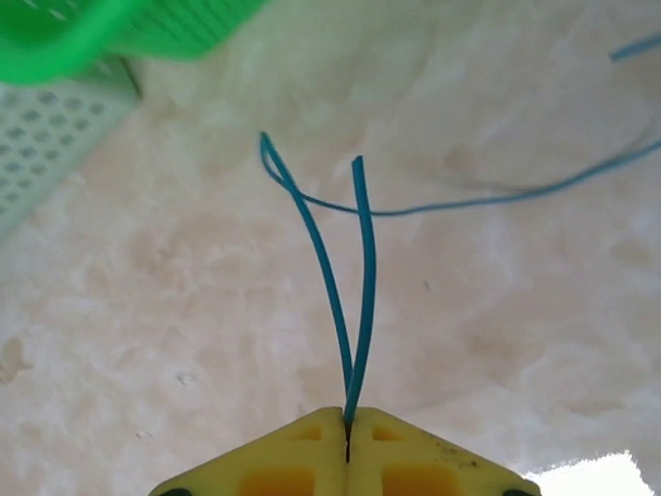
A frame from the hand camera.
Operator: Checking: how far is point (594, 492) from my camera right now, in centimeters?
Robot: 19.5 centimeters
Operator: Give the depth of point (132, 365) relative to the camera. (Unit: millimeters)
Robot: 304 millimeters
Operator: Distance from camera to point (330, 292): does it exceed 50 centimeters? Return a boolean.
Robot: False
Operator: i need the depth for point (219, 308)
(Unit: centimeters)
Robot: 27.4 centimeters
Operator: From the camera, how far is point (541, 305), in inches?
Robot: 8.0 inches
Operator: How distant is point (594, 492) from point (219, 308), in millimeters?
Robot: 196 millimeters
